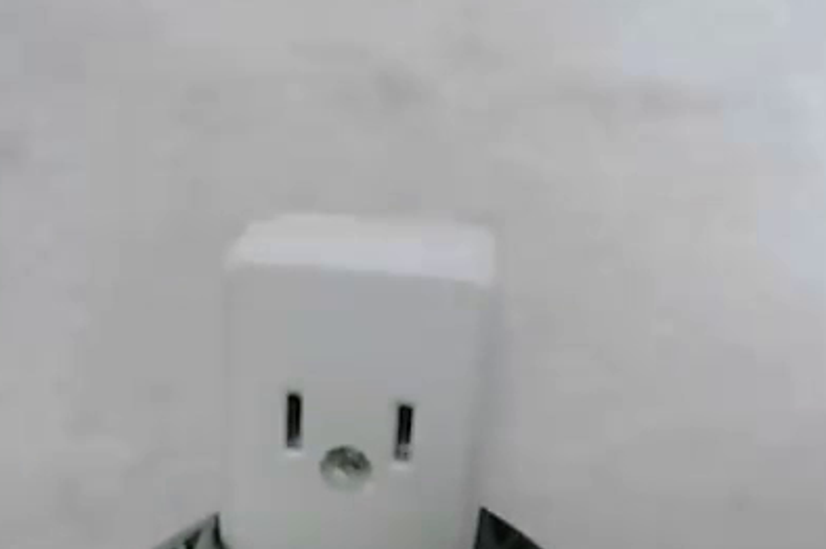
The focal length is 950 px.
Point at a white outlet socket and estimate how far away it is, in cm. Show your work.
Position in the image: (355, 315)
Edges: (230, 450), (475, 454)
Apparent size = sqrt((475 - 230)^2 + (454 - 450)^2) = 245 px
Real size ≈ 2.8 cm
Depth = focal length * real size / apparent size = 950 * 2.8 / 245 = 10.9 cm
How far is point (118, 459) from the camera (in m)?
0.140
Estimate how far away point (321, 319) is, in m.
0.104
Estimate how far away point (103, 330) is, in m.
0.129
